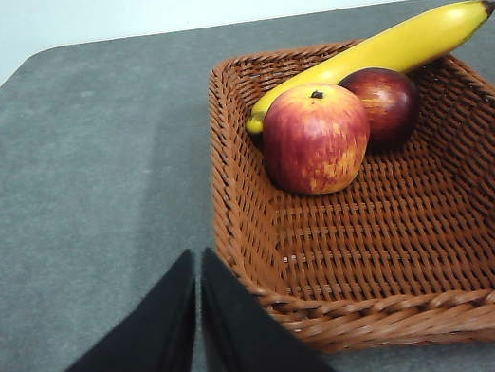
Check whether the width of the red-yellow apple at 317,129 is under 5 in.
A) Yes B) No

A)

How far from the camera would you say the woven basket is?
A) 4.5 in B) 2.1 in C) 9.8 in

C)

